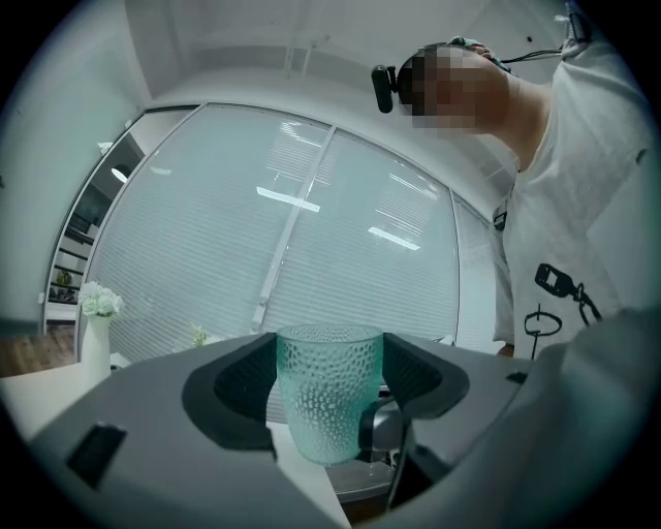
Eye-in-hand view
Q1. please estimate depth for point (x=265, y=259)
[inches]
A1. 23.0 inches.

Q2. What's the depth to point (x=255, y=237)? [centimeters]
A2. Approximately 59.6 centimeters.

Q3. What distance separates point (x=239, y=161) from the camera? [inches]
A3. It's 26.1 inches away.

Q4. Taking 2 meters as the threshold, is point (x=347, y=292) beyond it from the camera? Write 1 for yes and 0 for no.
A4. 0

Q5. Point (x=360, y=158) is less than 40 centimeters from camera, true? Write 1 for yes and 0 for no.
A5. 0

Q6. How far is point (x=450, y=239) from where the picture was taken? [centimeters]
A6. Roughly 93.4 centimeters.

